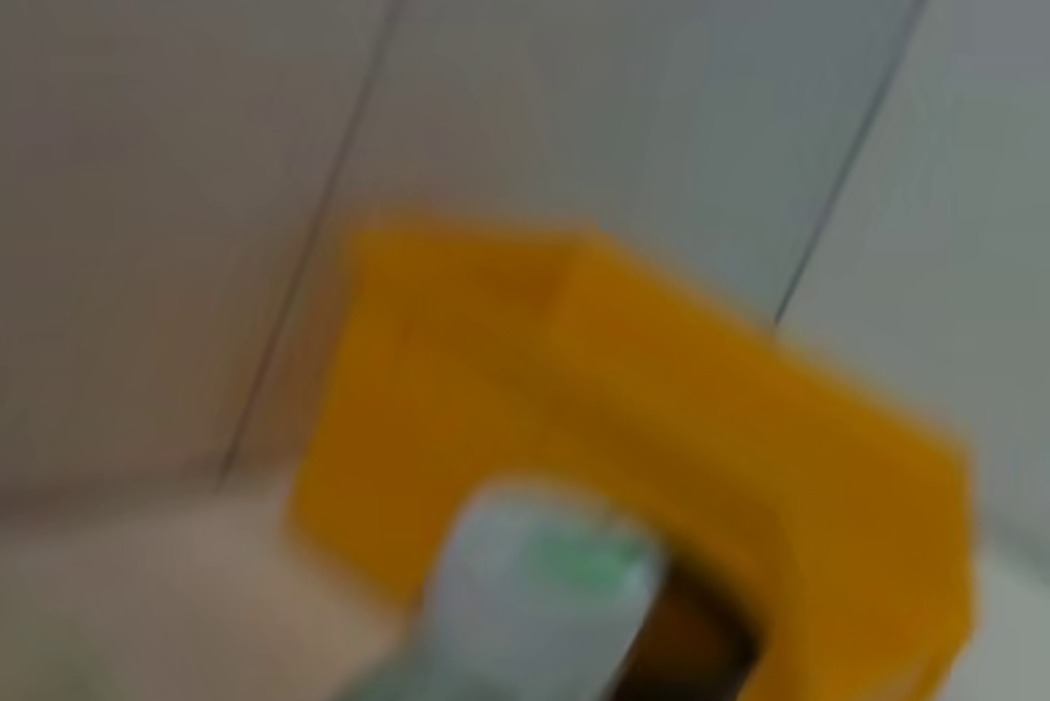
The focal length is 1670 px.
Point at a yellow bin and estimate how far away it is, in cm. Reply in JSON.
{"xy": [504, 355], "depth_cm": 53.4}
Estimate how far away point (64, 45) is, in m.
0.450
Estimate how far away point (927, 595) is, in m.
0.595
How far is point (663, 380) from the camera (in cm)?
64.3
